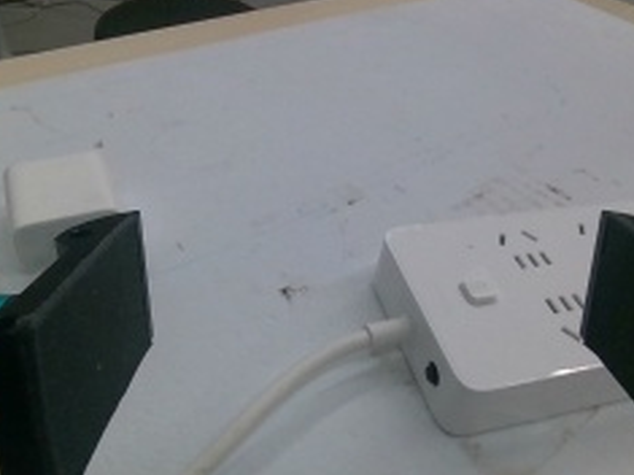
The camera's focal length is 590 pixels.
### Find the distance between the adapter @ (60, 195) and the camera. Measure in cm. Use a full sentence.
Measured from the camera, the adapter @ (60, 195) is 25.9 centimetres away.

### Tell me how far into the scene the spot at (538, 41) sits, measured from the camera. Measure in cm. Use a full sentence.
The z-distance from the camera to the spot at (538, 41) is 51.5 centimetres.

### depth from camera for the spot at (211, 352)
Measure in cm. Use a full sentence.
The estimated depth of the spot at (211, 352) from the camera is 23.7 centimetres.

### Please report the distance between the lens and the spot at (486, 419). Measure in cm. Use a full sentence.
The estimated depth of the spot at (486, 419) from the camera is 21.2 centimetres.

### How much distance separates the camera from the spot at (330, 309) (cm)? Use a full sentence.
In camera coordinates, the spot at (330, 309) has a depth of 26.0 centimetres.

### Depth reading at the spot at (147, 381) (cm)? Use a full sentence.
The spot at (147, 381) appears at a camera distance of 22.3 centimetres.

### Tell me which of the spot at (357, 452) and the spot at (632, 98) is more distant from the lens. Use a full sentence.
Depth comparison of the spot at (357, 452) and the spot at (632, 98): the farther is the spot at (632, 98).

